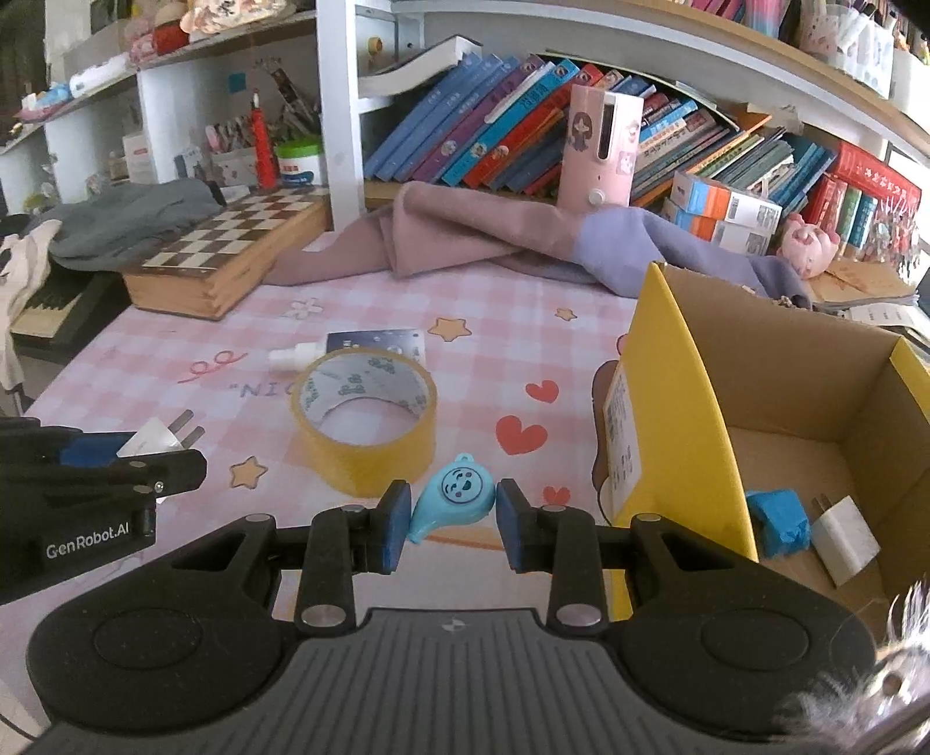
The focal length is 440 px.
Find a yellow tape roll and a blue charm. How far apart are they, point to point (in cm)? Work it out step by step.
Yellow tape roll: at (343, 376), depth ≈ 28.6 cm
Blue charm: at (457, 493), depth ≈ 14.5 cm
Offset across the image ≈ 8.6 cm
Depth offset = 28.6 - 14.5 = 14.1 cm
Distance = sqrt(offset across the image^2 + depth offset^2) = sqrt(8.6^2 + 14.1^2) = 16.5 cm
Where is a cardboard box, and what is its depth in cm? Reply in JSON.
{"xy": [698, 195], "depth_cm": 41.4}
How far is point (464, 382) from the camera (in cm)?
32.2
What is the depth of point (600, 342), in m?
0.36
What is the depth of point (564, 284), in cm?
43.8
